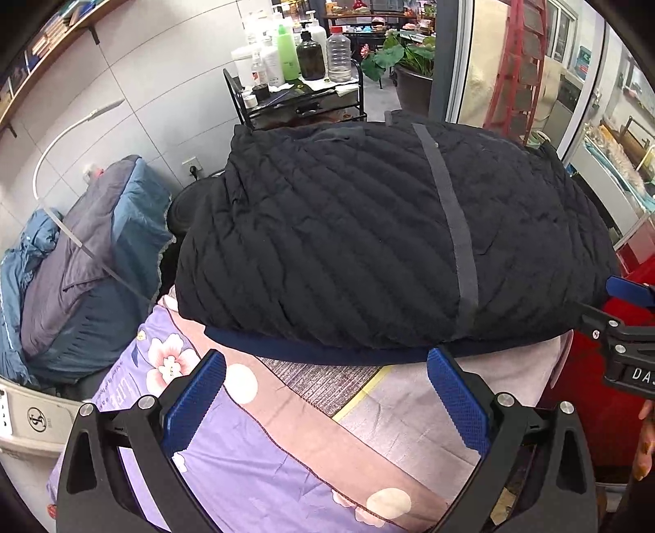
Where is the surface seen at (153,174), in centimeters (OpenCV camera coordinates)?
(-74.8, -43.9, 84.0)

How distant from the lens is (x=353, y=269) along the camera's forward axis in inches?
7.17

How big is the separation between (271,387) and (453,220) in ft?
1.16

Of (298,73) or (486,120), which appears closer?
(298,73)

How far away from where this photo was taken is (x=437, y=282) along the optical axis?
16.9cm

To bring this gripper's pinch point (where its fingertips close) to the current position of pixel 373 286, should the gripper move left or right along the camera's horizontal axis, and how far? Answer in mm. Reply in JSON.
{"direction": "right", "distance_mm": 35}

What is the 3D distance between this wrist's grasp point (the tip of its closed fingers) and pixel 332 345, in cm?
7.4

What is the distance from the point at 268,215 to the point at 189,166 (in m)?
1.18

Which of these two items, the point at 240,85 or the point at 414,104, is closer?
the point at 240,85

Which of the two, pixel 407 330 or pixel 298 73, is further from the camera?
pixel 298 73

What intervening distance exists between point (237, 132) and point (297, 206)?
0.15 meters

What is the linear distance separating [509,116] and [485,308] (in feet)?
6.44

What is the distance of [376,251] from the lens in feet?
0.60

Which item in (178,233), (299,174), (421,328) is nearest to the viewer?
(421,328)

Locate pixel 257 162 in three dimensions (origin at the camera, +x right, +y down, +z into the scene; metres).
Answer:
(-0.076, -0.126, 0.254)

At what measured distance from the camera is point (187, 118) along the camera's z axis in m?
0.85

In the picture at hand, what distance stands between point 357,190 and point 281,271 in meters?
0.10

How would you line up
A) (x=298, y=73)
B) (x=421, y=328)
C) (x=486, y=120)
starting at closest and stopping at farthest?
(x=421, y=328)
(x=298, y=73)
(x=486, y=120)

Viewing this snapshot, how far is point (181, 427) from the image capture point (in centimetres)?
6.5

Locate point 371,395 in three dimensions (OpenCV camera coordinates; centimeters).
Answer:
(6.8, 17.9, 34.1)

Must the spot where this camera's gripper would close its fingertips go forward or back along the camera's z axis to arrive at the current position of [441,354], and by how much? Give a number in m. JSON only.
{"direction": "back", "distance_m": 0.032}

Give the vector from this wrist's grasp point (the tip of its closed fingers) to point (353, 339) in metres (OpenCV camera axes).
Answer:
(0.022, 0.015, 0.061)

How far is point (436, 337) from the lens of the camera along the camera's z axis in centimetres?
18.3

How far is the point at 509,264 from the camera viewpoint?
162mm

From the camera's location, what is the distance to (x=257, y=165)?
0.25 metres

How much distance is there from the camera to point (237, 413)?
36.3 cm

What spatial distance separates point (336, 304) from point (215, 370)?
0.338ft
